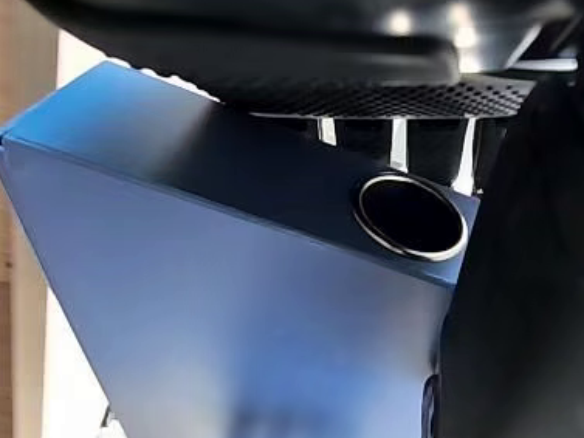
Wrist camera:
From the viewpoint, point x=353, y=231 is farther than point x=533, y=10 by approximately 0.039 m.
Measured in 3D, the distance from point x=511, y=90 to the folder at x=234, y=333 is 0.088 m.
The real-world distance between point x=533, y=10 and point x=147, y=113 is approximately 0.075 m.
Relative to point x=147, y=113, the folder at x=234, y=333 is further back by 0.022 m.
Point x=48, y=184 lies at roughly 0.099 m from the camera.
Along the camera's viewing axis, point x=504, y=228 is 0.056 m out.
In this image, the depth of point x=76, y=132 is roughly 0.095 m.
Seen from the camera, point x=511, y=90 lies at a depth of 0.068 m.
